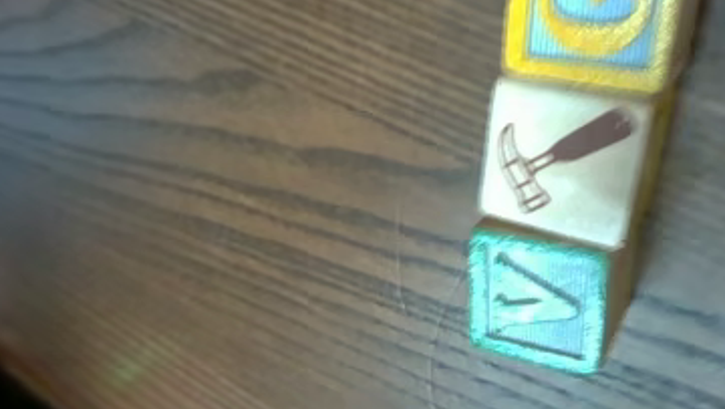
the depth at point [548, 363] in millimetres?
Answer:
Looking through the camera, point [548, 363] is about 137 mm away.
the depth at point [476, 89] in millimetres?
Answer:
Looking through the camera, point [476, 89] is about 159 mm away.
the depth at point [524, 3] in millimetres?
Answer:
Looking through the camera, point [524, 3] is about 116 mm away.
